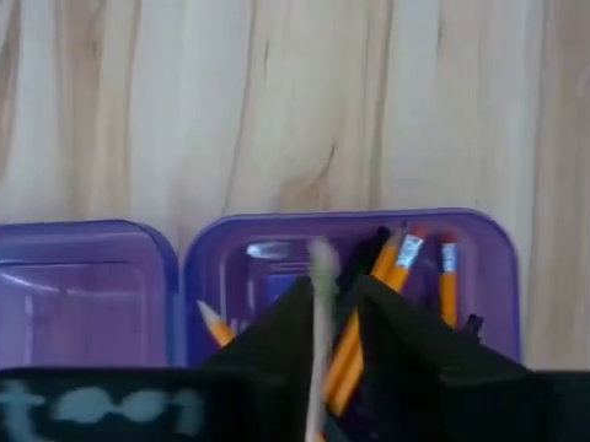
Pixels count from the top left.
sideways offset of the purple pencil case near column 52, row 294 from fingertips: 13.9 centimeters left.
forward gap from fingertips along the tool axis to the purple pencil case: 8.1 centimeters.
